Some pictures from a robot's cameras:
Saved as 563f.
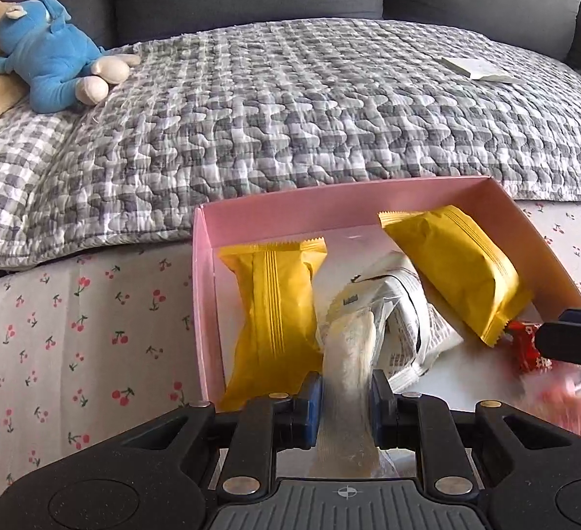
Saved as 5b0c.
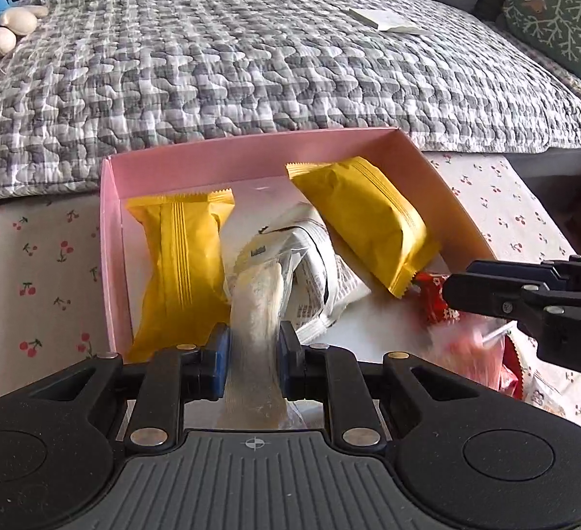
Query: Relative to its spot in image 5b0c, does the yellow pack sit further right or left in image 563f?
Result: right
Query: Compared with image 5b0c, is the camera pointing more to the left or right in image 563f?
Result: left
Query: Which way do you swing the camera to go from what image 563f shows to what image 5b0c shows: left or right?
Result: right
